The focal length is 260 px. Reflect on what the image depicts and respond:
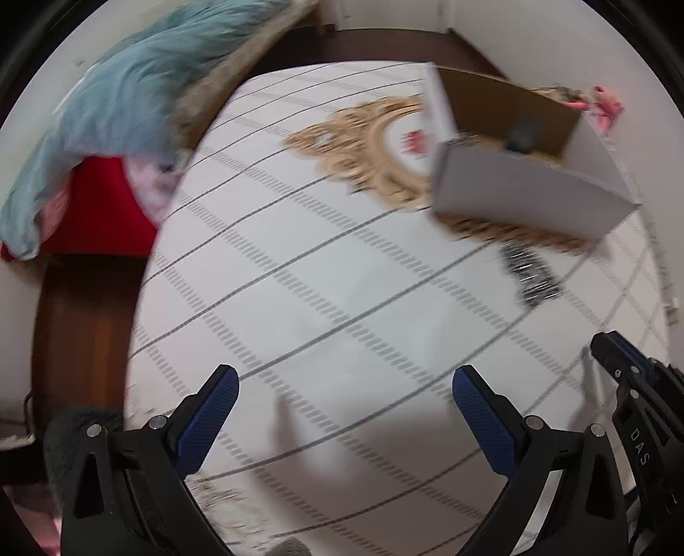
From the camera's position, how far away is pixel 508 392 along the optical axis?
0.14m

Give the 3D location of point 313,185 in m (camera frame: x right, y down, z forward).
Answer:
(-0.024, -0.084, 0.199)

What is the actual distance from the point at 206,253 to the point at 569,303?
29.0 cm

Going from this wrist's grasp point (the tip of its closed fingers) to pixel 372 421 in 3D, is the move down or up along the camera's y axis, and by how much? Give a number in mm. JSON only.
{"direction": "down", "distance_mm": 42}

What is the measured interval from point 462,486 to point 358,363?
0.11m

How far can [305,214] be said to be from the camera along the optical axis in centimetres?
19.0

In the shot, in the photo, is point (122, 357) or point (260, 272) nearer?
point (260, 272)

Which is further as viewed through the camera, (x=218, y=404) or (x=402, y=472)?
(x=402, y=472)

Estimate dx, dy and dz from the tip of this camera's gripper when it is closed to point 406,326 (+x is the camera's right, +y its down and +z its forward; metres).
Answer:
(0.038, -0.013, 0.026)

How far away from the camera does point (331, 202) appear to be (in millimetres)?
191

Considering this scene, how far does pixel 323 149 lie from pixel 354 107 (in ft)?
0.26

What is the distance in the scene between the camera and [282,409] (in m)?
0.15

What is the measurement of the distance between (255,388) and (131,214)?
0.46m

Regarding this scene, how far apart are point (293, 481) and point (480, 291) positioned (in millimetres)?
173

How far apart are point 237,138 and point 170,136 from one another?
0.505ft

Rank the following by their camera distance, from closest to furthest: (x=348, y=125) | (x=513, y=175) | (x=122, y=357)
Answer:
1. (x=513, y=175)
2. (x=348, y=125)
3. (x=122, y=357)

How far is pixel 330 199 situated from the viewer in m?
0.19

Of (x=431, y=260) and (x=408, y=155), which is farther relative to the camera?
(x=408, y=155)

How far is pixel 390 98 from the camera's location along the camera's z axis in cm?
23.6

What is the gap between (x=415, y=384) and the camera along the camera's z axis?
14.5 cm

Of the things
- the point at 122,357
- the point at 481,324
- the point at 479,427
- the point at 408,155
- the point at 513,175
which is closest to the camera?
the point at 479,427

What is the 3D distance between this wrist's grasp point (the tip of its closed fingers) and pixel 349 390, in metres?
0.03

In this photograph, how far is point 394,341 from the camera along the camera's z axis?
15.4 cm

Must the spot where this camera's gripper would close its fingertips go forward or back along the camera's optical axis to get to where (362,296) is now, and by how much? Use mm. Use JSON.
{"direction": "forward", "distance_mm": 35}

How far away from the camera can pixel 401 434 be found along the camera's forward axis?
13.6 centimetres

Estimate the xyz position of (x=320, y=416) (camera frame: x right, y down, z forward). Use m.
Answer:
(-0.014, 0.075, 0.144)

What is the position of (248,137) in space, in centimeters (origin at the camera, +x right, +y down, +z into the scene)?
(-10.2, -16.3, 23.3)
